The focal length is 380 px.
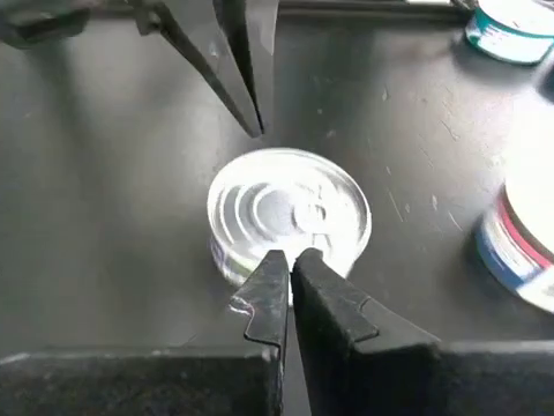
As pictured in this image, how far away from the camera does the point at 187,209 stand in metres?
0.23

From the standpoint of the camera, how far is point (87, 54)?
1.080 ft

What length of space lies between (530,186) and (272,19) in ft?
0.54

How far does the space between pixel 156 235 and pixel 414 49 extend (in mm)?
321

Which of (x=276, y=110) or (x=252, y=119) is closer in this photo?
(x=252, y=119)

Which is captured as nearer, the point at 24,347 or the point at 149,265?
the point at 24,347

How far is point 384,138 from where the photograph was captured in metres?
0.29

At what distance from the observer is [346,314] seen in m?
0.07

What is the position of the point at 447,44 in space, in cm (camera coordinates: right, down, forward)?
(17.8, -17.1, 39.6)

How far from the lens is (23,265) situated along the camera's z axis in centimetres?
19.7

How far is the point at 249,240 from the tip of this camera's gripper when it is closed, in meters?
0.07

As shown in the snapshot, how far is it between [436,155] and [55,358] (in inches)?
11.52

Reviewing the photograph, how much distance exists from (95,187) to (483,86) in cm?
34.2

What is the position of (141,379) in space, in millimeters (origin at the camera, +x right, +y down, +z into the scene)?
(-12, 16, 34)

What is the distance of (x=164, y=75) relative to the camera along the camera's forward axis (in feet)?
1.04

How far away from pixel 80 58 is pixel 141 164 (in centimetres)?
15.2

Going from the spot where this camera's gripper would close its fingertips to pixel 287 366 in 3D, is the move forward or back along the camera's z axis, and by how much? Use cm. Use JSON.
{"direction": "forward", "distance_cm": 7.0}

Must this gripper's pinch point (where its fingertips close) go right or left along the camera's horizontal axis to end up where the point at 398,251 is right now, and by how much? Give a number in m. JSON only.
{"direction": "right", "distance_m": 0.067}

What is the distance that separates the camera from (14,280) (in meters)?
0.19

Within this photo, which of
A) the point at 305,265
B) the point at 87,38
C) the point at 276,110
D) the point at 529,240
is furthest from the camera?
the point at 87,38

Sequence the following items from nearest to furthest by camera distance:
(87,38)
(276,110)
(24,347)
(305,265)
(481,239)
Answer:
(305,265) → (24,347) → (481,239) → (276,110) → (87,38)

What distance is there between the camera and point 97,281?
0.20 metres

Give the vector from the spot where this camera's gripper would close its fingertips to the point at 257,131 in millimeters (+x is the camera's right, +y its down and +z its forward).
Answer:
(-15, -55, 75)

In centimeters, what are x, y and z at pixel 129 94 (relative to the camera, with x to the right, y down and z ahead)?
(-12.0, -9.3, 29.9)

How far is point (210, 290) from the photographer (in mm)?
200

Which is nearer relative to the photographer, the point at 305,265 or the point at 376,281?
the point at 305,265

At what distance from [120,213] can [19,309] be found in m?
0.07
